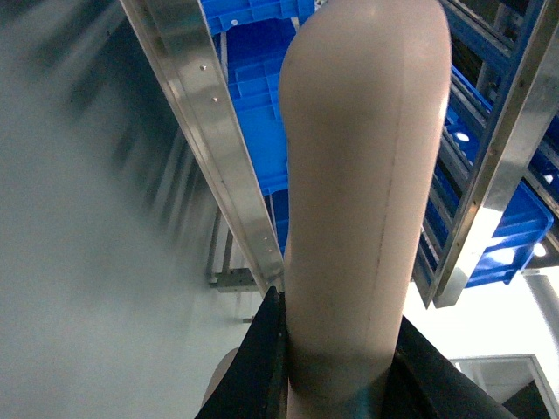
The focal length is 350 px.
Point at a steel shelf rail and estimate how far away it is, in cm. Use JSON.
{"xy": [525, 108], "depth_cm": 56.5}
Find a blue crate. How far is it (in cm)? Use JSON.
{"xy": [225, 15], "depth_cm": 58.1}
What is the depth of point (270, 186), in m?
0.82
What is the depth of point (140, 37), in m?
0.49
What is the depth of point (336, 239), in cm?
6.2
